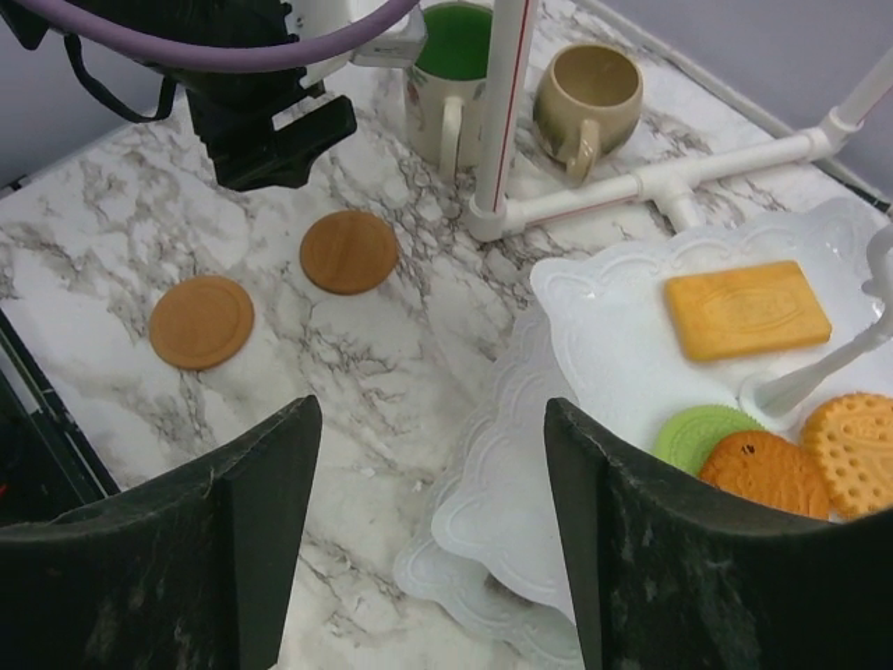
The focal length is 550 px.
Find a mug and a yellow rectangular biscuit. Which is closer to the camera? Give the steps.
Mug: at (588, 108), depth ≈ 47.9 cm
Yellow rectangular biscuit: at (761, 307), depth ≈ 20.5 cm
Depths: 20.5 < 47.9
Answer: yellow rectangular biscuit
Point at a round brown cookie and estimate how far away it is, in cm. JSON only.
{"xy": [758, 466], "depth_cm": 17.8}
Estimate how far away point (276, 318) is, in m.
0.486
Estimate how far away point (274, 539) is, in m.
0.115
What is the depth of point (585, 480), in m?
0.103
